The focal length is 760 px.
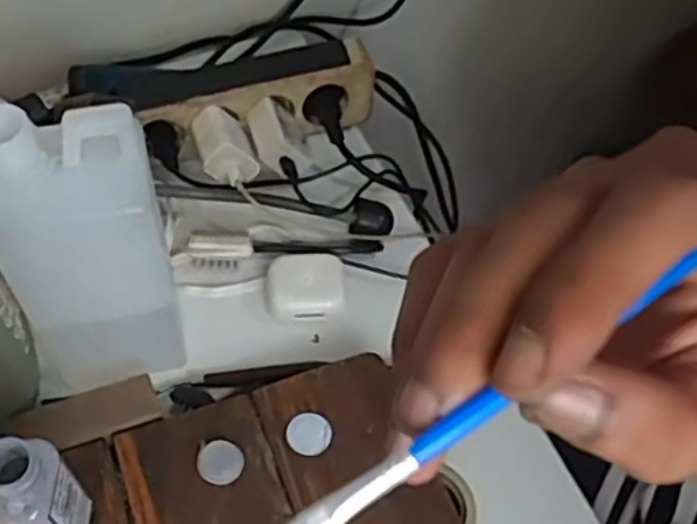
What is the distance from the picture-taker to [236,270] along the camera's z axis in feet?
1.855

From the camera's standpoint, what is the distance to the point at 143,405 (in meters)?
0.457

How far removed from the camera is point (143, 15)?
66.9cm

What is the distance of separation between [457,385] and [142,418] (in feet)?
1.105

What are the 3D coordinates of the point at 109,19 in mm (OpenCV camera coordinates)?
(-201, -196, 649)

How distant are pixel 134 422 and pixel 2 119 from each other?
0.636 feet

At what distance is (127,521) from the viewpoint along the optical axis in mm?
415

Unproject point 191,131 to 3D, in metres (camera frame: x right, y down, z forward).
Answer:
(-0.124, -0.097, 0.597)

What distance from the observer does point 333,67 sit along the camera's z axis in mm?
611

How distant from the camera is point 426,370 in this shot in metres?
0.164

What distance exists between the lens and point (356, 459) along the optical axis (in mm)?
449

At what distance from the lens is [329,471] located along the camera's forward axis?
44.3cm

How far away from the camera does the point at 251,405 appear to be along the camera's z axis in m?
0.465

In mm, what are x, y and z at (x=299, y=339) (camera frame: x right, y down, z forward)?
(-37, 57, 543)

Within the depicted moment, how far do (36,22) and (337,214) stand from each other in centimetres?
28.3

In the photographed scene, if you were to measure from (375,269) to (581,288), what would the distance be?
0.416m
